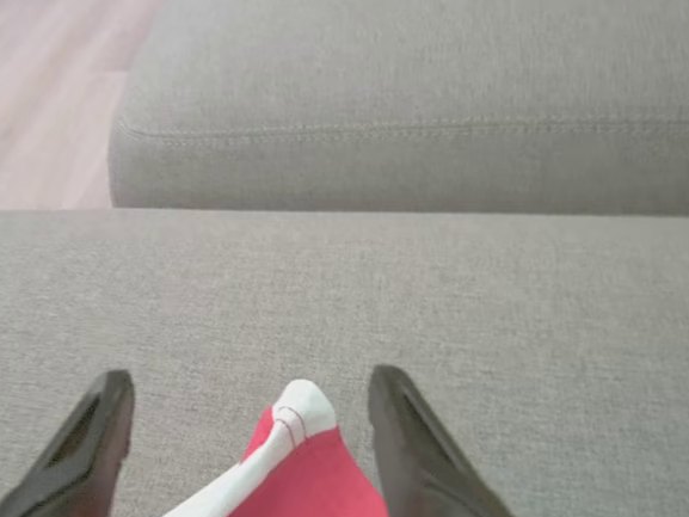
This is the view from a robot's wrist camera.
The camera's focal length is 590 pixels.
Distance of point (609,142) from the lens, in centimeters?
The depth is 40.9 cm.
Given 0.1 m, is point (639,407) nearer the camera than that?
No.
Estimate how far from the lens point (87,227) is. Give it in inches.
It's about 13.2 in away.
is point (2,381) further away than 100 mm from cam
Yes.
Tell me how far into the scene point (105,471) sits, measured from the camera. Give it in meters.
That's 0.084 m.
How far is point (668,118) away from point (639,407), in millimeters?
It comes to 241 mm.
